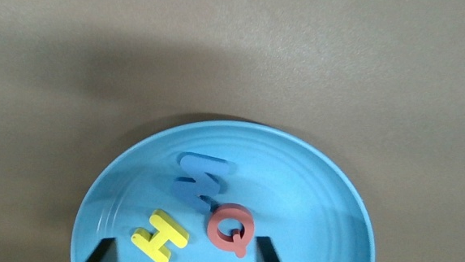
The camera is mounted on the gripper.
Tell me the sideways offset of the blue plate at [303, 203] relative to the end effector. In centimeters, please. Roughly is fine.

Right by 8cm.

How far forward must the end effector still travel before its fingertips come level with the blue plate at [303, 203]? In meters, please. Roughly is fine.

0.05m.

